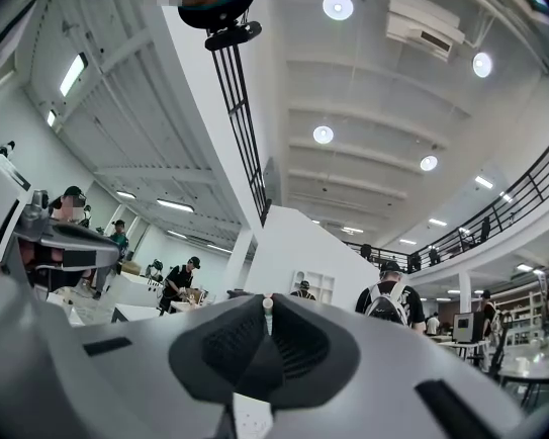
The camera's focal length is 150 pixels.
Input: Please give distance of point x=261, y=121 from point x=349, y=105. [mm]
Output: About 2902 mm.
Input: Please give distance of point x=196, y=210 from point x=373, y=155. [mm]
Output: About 6553 mm.
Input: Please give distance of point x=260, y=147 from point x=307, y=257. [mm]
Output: About 3279 mm.
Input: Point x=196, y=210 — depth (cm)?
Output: About 408.7 cm.
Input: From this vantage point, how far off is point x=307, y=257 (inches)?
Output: About 159.8 in.
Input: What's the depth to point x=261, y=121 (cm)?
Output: About 359.0 cm.
